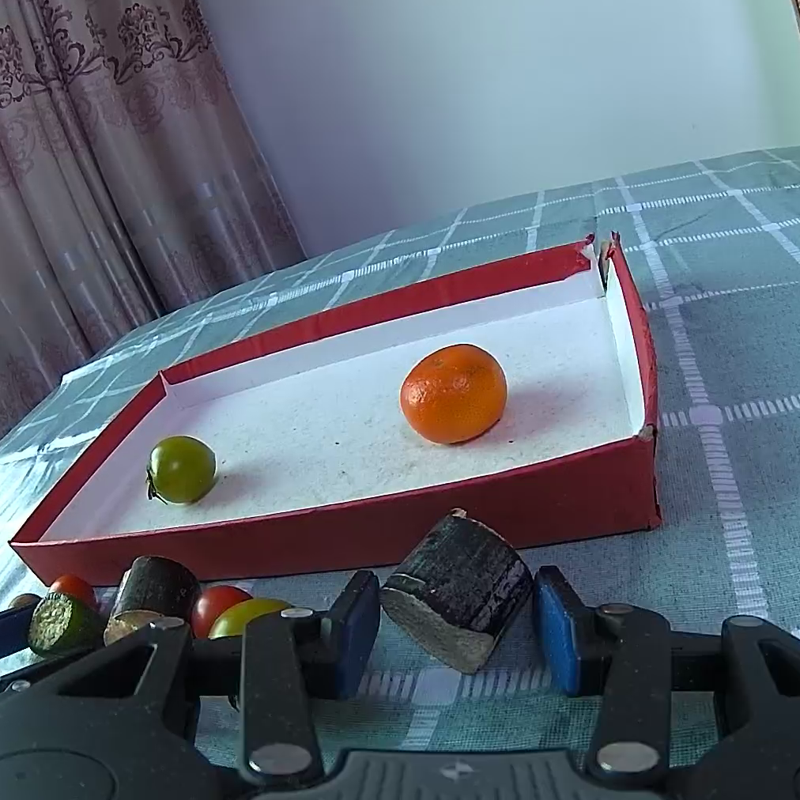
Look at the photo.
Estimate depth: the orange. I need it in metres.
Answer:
0.236
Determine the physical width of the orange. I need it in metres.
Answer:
0.044
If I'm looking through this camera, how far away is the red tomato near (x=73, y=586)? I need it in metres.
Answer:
0.220
